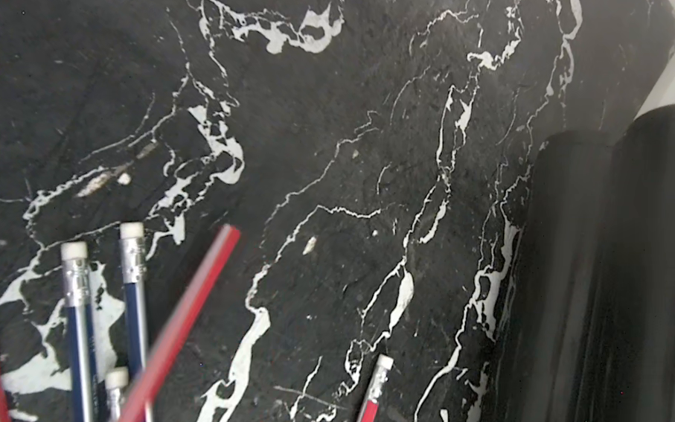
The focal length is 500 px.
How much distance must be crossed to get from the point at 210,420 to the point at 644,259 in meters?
0.18

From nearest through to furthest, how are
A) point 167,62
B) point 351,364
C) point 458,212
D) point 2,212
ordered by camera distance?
1. point 2,212
2. point 167,62
3. point 351,364
4. point 458,212

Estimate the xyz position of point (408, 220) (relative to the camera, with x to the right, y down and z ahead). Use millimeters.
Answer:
(37, 4, 248)

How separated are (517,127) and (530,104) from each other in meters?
0.02

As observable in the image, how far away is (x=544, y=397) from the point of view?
7.94 inches

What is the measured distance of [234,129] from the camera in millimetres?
215

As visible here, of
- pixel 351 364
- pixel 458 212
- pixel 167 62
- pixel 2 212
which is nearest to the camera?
pixel 2 212

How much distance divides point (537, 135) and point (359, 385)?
0.18m

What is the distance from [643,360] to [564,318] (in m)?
0.04

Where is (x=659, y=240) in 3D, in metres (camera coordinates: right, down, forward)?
(0.126, 0.011, 0.176)

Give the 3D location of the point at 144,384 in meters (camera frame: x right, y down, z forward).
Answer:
(-0.065, 0.057, 0.193)

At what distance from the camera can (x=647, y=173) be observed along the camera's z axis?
18.7cm

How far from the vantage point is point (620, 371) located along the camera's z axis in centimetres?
17.3

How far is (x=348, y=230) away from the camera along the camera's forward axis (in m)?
0.23

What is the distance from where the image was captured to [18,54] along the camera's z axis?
187 mm

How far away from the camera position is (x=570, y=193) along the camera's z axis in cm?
22.2

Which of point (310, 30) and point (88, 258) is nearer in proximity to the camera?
point (88, 258)

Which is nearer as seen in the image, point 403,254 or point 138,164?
point 138,164

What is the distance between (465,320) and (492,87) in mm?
127

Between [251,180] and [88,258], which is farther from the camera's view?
[251,180]

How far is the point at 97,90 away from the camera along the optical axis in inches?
7.72

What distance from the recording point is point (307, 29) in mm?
233

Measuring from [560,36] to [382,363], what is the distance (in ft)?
0.76
